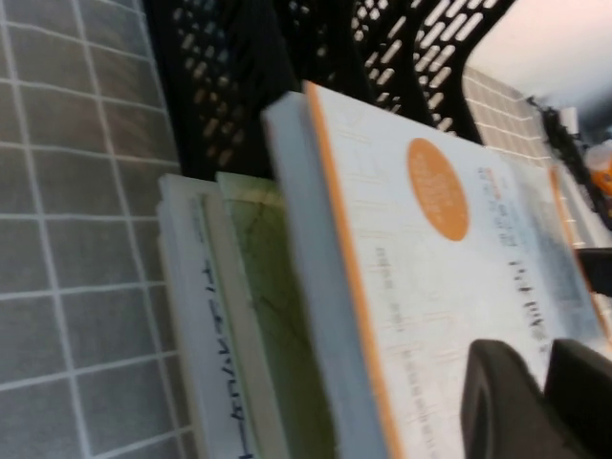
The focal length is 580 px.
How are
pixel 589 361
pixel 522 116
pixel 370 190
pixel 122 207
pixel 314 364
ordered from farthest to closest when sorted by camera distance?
pixel 522 116 → pixel 122 207 → pixel 314 364 → pixel 370 190 → pixel 589 361

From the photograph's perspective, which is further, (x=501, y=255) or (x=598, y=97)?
(x=598, y=97)

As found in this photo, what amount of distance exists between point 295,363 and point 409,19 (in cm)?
34.2

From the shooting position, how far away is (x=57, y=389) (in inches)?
10.61

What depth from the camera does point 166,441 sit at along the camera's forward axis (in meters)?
0.296

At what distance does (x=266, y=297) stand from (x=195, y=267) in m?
0.039

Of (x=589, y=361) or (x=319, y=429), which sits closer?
(x=589, y=361)

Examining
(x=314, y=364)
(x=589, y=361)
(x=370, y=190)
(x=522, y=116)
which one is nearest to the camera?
(x=589, y=361)

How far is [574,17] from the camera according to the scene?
86.1cm

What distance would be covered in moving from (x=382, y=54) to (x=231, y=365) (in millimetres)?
335

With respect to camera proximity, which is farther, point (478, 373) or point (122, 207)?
point (122, 207)

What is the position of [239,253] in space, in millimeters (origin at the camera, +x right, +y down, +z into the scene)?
(-31, 8, 282)

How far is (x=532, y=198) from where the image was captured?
1.242 feet

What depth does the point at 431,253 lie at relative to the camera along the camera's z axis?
25.5cm

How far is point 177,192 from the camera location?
299 mm

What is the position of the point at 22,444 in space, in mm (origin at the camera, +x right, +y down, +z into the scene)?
(-119, 89, 249)

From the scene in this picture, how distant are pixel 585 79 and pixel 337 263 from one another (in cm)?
105.6

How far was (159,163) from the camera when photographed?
378 millimetres

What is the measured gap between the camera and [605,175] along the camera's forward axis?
1078mm

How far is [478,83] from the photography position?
3.132 ft

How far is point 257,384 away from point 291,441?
0.095 ft

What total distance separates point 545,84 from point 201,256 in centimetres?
95.5

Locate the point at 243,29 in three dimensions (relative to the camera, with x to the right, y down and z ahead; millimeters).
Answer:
(-37, -132, 366)
